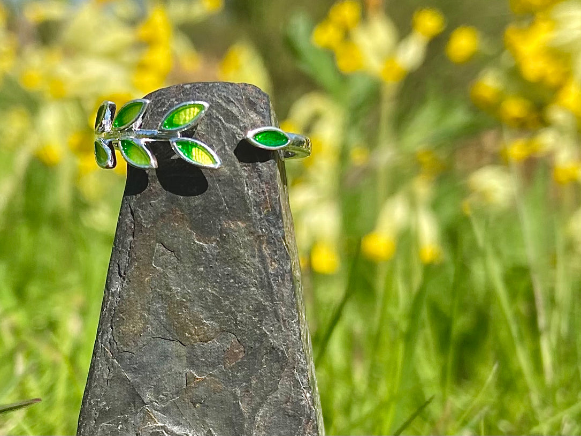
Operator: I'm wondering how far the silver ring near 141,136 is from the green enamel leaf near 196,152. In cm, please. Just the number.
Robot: 0.6
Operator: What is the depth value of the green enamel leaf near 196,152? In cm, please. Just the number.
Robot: 10.6
